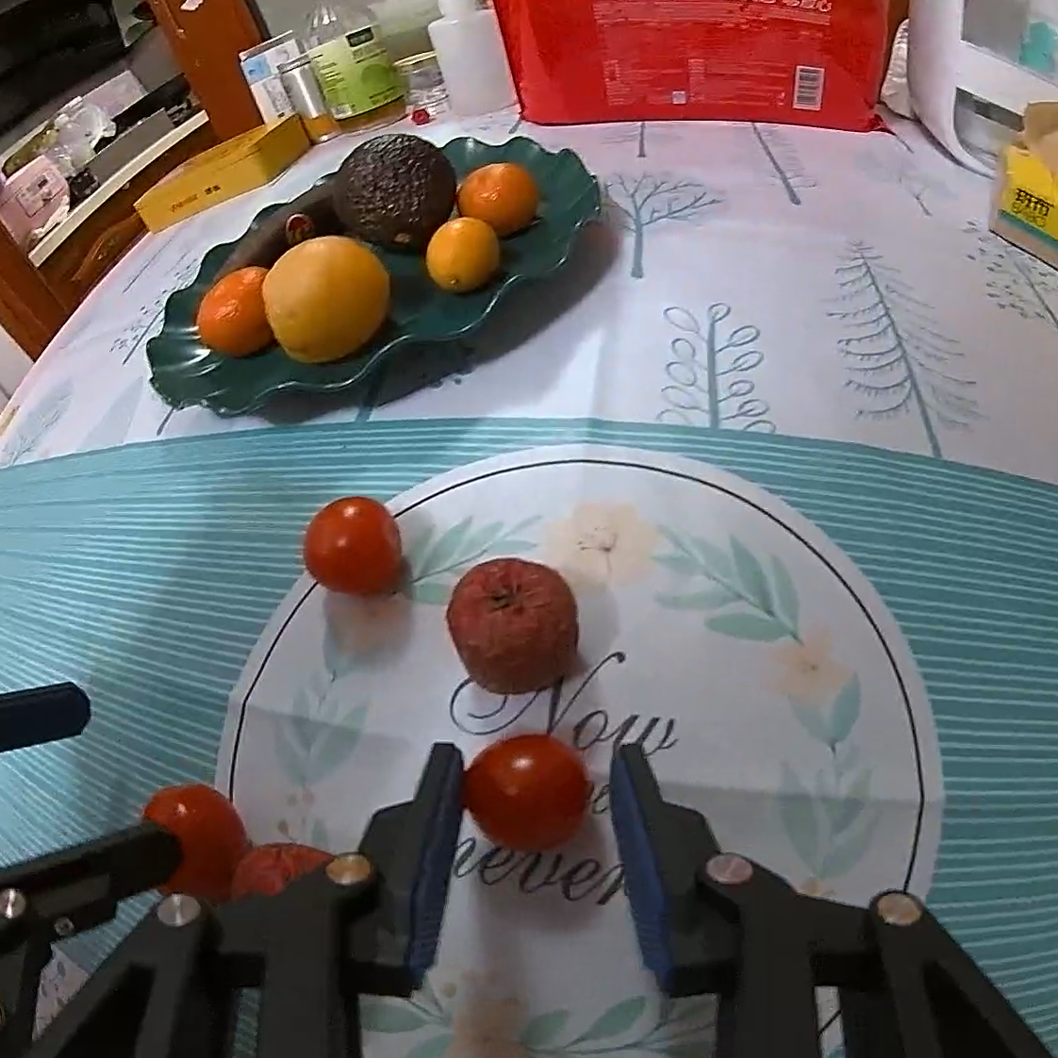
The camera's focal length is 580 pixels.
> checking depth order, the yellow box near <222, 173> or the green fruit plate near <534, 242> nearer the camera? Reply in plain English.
Of the green fruit plate near <534, 242> and the yellow box near <222, 173>, the one nearer the lens is the green fruit plate.
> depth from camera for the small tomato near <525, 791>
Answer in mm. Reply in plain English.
Looking through the camera, the small tomato near <525, 791> is about 110 millimetres away.
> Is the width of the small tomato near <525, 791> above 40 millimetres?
No
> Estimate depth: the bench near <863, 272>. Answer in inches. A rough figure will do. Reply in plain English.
Relative to the camera, the bench near <863, 272> sits at a depth of 8 inches.
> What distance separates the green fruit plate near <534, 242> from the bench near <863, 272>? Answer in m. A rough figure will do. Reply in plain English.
distance from the green fruit plate near <534, 242> to the bench near <863, 272> is roughly 0.15 metres
